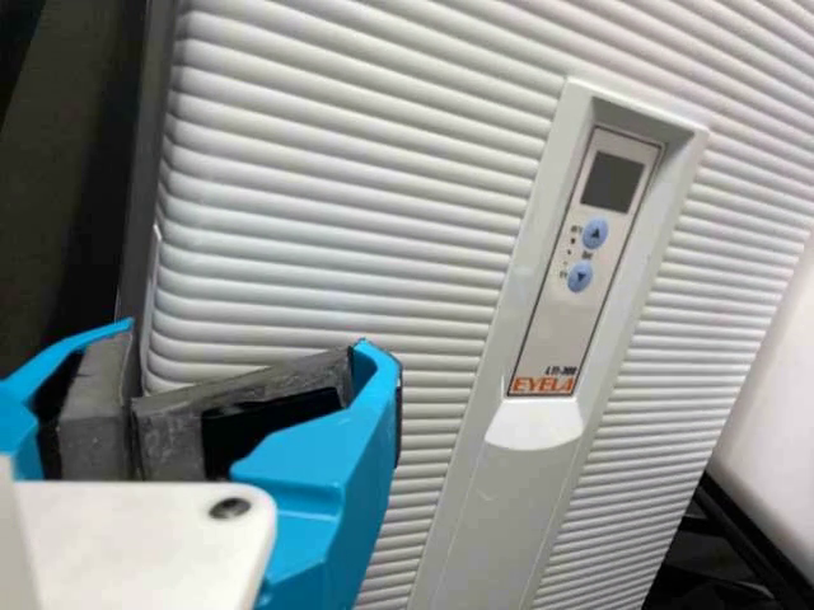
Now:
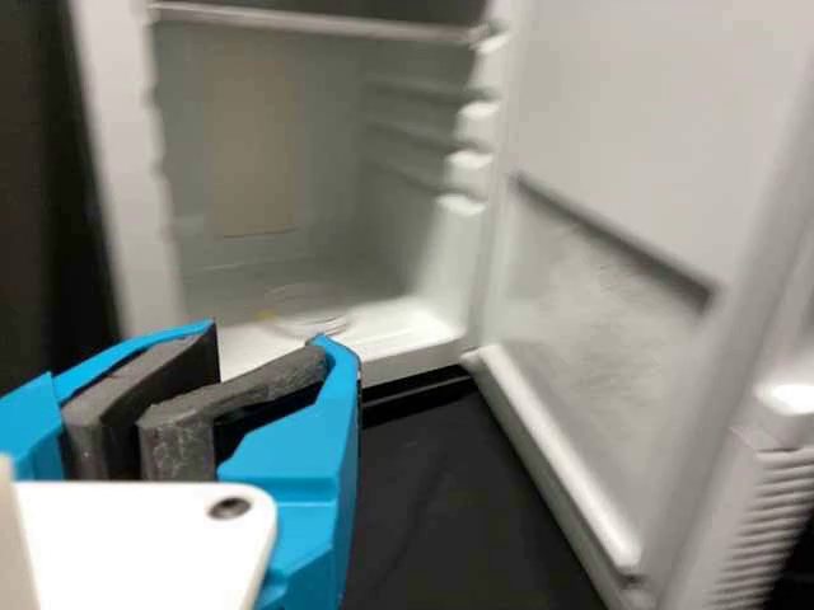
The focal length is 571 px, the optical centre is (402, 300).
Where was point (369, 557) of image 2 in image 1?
out of view
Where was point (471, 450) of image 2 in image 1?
out of view
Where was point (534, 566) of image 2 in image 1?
out of view
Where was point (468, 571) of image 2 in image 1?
out of view
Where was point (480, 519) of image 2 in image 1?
out of view
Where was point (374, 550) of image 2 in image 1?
out of view
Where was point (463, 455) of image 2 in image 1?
out of view
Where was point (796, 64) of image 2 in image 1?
out of view
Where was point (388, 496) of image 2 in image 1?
out of view
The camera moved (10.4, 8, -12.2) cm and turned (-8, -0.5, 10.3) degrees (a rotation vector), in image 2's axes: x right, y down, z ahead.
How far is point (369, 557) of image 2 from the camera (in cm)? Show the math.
Same point in image 1: out of view, so can't triangulate
Depth by eye: about 38.1 cm
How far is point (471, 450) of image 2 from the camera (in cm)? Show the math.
Same point in image 1: out of view, so can't triangulate
Depth by eye: about 45.6 cm
